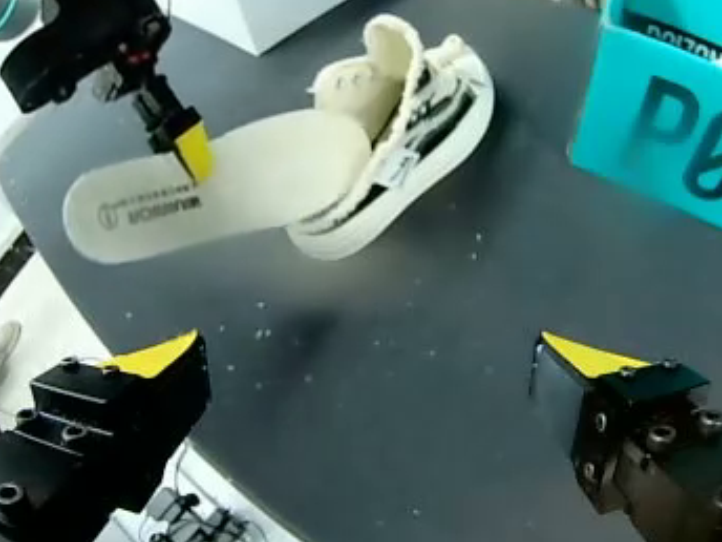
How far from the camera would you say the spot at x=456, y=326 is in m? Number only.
0.328
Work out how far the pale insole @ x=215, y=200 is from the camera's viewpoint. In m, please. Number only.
0.294
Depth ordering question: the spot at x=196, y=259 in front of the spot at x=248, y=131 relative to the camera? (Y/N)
N
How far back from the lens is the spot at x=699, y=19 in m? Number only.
0.363
